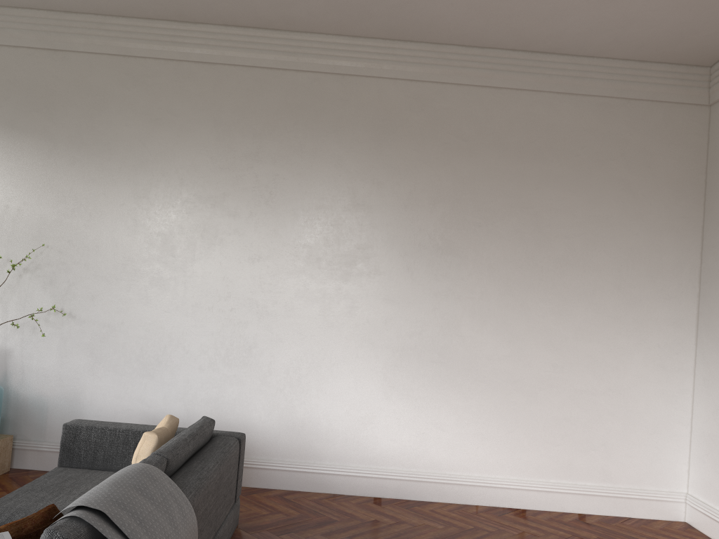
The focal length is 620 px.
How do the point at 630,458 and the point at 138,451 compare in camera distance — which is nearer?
the point at 138,451

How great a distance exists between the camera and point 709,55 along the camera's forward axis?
17.4 feet

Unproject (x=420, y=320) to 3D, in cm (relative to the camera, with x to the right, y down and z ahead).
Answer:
(54, 33, 543)

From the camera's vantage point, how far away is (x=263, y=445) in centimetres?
537

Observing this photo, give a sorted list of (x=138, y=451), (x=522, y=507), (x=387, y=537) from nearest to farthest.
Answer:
(x=138, y=451) → (x=387, y=537) → (x=522, y=507)

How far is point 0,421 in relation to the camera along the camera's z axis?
5.13 metres

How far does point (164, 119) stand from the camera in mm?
5482

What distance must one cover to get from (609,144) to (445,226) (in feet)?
5.35

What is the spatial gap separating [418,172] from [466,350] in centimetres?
162

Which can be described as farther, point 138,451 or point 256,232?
point 256,232

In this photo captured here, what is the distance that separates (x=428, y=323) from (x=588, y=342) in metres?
1.40

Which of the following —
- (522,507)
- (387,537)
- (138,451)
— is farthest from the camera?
(522,507)

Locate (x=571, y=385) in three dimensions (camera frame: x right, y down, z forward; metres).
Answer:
(1.85, 0.89, 5.42)

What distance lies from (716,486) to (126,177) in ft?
18.2

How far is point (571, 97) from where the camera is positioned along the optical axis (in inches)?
218

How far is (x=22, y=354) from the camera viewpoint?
212 inches

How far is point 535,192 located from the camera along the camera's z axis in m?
5.49

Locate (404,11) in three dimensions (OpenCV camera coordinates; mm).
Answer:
(357, -2173, 4980)

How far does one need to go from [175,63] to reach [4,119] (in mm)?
1577

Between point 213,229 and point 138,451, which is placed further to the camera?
point 213,229

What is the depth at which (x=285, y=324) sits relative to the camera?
17.8 feet

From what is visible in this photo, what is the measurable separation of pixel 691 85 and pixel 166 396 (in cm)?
536

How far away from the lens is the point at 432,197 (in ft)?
18.0
